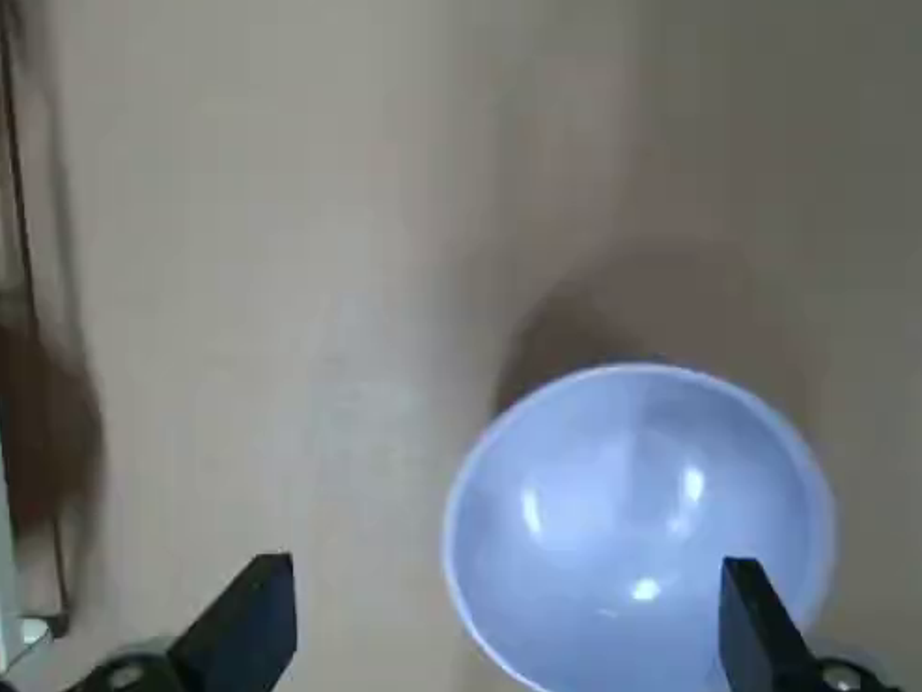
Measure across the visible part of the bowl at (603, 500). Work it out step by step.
Real size ≈ 13.3 cm
Opposite edges: (489, 658), (780, 418)
Apparent size = √((780 − 489)² + (658 − 418)²) = 377 px
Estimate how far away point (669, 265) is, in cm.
28.3
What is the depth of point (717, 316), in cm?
28.7
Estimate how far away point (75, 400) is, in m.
0.295
